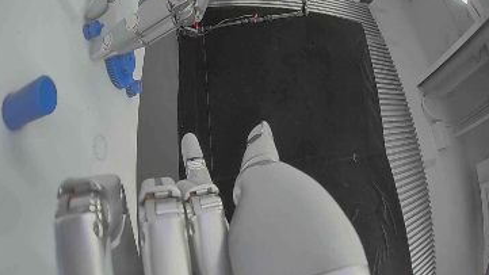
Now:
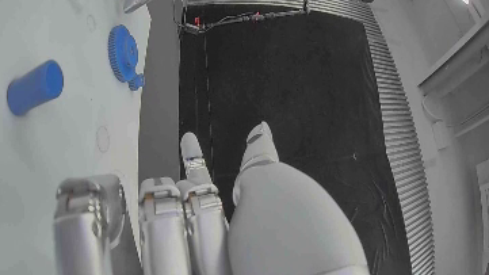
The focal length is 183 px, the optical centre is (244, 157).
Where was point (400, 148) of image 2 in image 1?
[400, 148]
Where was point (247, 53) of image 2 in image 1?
[246, 55]
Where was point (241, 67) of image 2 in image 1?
[240, 69]
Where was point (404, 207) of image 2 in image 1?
[404, 208]
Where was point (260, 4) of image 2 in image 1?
[259, 6]
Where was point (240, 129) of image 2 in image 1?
[240, 130]
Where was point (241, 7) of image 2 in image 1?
[240, 9]
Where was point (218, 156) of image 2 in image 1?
[218, 159]
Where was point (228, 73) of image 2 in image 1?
[227, 76]
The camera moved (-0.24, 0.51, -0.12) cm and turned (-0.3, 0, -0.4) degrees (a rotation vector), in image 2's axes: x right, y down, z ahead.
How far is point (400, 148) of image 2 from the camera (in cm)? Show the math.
Same point in image 1: (400, 148)
Lens distortion: too large to triangulate
Depth by eye ≈ 92.7 cm
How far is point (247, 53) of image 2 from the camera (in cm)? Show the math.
Same point in image 1: (246, 55)
Lens distortion: too large to triangulate
Depth by eye ≈ 89.3 cm
